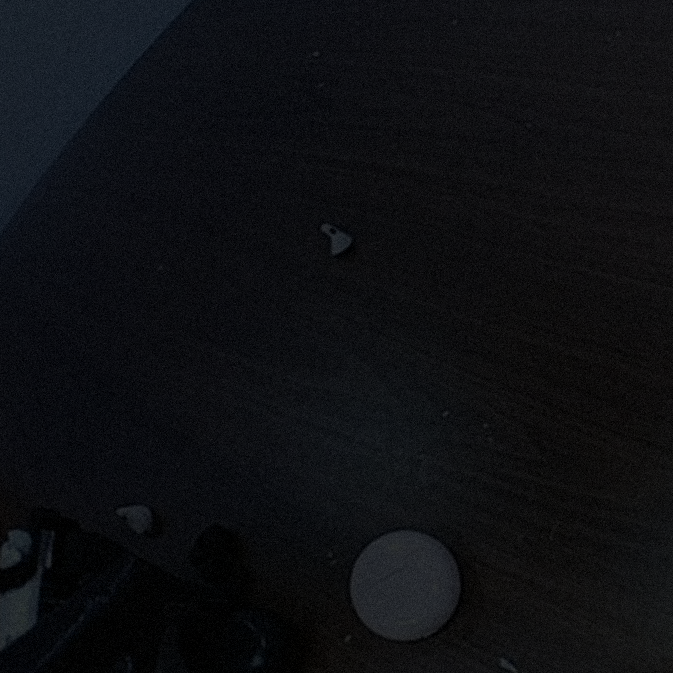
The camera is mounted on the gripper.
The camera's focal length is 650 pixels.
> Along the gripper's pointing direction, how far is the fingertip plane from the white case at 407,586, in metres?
0.108 meters
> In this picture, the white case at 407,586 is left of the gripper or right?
left
